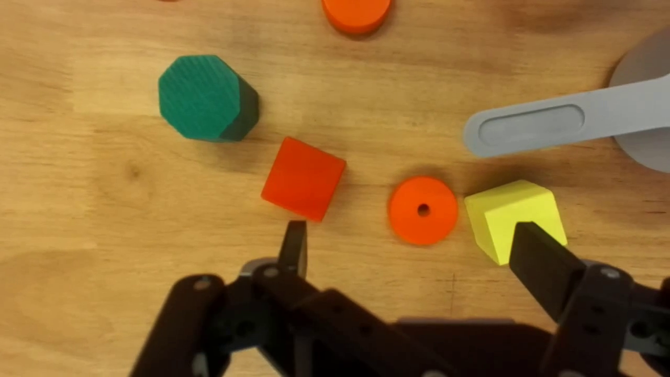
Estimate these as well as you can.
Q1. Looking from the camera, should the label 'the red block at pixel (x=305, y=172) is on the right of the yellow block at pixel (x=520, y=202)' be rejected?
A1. yes

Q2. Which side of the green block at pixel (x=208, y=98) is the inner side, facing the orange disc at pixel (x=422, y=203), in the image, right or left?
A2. right

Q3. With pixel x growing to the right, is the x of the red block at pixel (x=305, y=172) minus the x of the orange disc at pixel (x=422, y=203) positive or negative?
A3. negative

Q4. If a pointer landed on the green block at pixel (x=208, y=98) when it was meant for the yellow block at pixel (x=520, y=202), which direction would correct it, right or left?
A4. right

